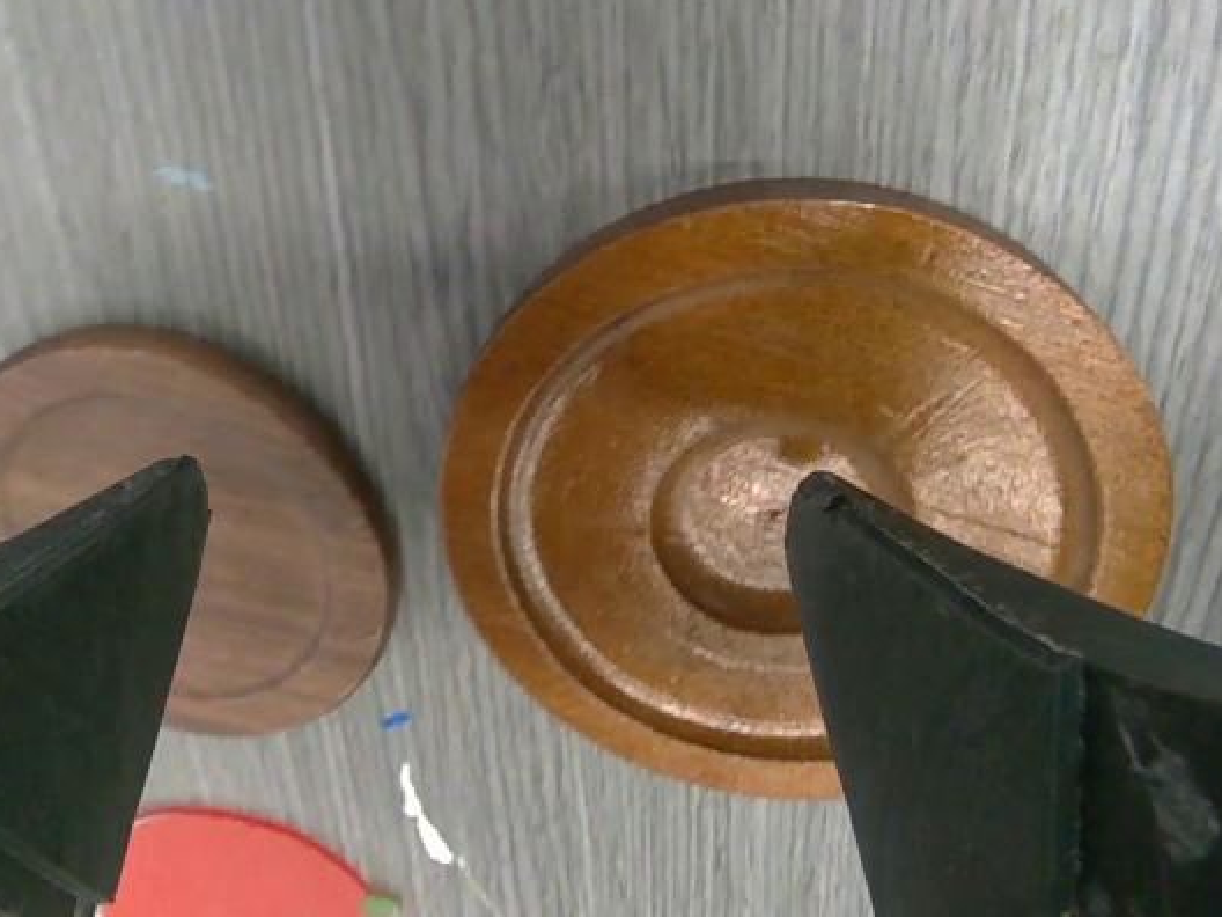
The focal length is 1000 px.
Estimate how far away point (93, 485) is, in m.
0.184
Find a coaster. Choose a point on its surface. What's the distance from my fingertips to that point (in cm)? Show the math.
Where the fingertips would meet: at (490, 495), depth: about 14.9 cm
Coaster: at (785, 332), depth: about 14.5 cm
Ahead = object depth - fingertip depth = 14.5 - 14.9 = -0.4 cm
Right of the fingertips: about 4.3 cm
Down from the fingertips: about -2.4 cm
Total distance = sqrt(ahead^2 + right^2 + down^2) = sqrt((-0.4)^2 + 4.3^2 + (-2.4)^2) = 4.9 cm
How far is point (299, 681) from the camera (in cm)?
19.4
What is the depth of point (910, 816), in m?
0.105
